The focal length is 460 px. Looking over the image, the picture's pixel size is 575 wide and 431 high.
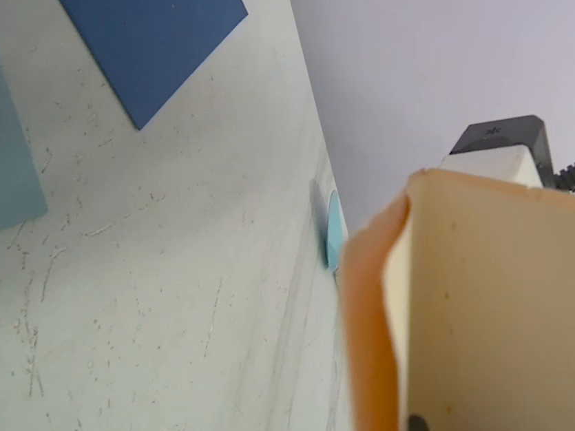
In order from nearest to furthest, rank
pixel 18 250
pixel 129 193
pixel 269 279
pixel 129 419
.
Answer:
pixel 18 250
pixel 129 419
pixel 129 193
pixel 269 279

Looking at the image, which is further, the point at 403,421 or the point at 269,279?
the point at 269,279

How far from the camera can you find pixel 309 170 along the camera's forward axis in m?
0.572

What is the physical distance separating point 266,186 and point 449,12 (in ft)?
1.196

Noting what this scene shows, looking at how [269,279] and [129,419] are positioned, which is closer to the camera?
[129,419]

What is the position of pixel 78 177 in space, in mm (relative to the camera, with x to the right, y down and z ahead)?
(-99, -20, 266)

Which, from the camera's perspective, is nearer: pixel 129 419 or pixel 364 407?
pixel 364 407

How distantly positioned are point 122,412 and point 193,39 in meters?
0.245

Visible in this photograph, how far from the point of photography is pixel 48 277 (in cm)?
24.3

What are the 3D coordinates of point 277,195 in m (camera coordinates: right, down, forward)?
(-0.005, -0.020, 0.477)

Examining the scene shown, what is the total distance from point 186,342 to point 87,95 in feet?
0.485

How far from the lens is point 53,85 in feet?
0.855

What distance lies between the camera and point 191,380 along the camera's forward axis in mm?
321

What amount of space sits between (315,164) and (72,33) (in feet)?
1.160

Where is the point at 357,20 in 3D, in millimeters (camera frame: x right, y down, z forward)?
(101, -261, 641)

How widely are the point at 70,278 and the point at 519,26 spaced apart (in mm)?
590

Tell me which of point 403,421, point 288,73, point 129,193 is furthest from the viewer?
point 288,73

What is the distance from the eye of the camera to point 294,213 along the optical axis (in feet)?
1.678

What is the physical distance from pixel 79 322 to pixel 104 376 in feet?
0.096

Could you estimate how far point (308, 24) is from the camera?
663 millimetres

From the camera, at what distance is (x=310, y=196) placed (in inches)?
22.23

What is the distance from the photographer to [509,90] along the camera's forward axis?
0.599 metres

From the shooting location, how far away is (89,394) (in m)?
0.253
